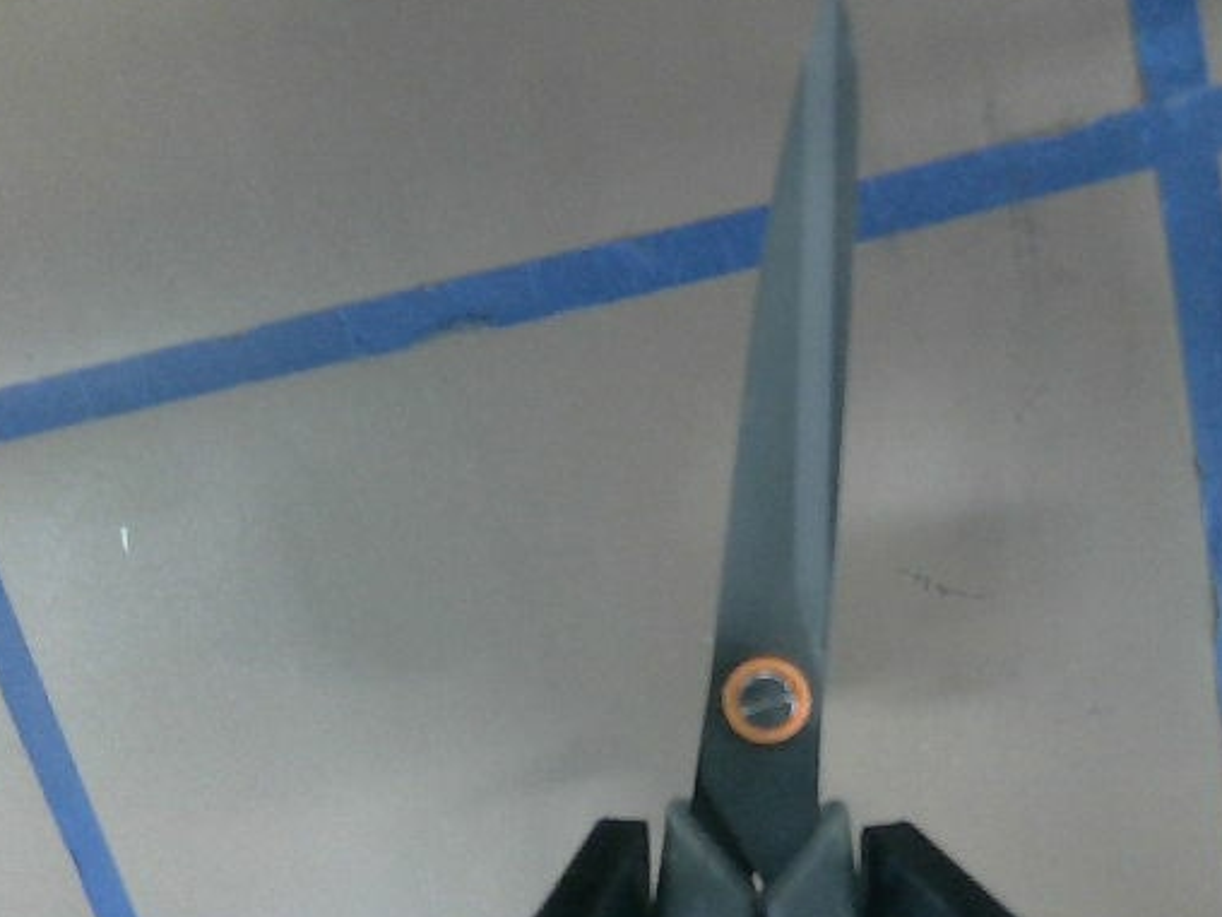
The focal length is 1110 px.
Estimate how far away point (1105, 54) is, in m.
0.188
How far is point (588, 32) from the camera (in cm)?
19.6
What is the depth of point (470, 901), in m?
0.240
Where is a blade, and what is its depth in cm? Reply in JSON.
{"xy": [758, 766], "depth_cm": 13.8}
